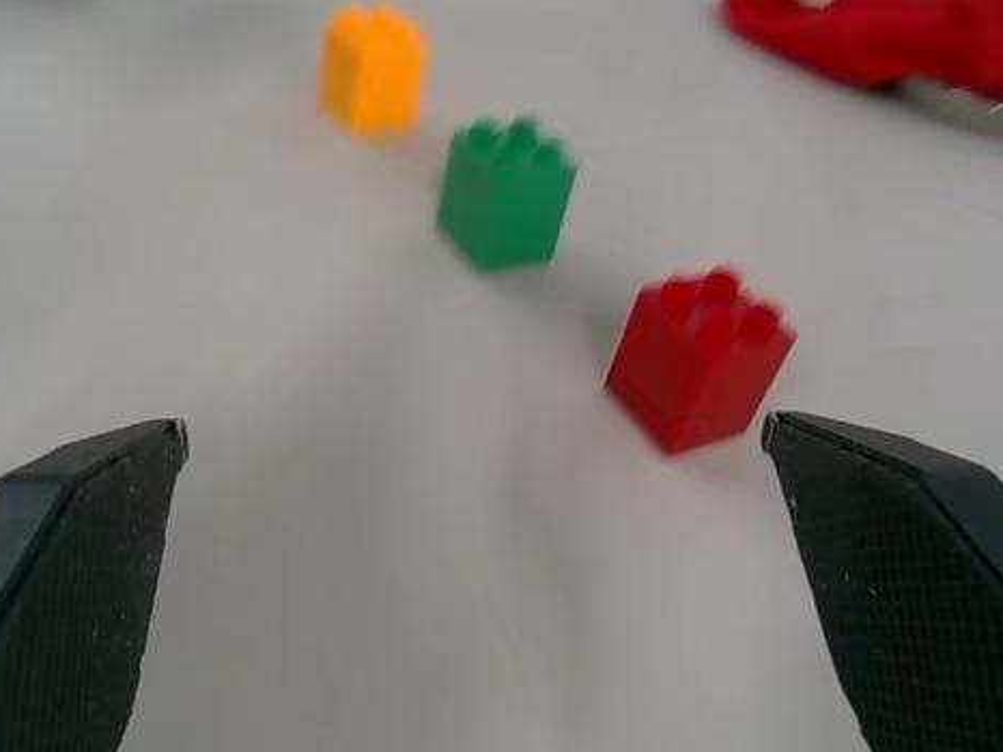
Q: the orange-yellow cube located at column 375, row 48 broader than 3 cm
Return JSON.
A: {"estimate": true}
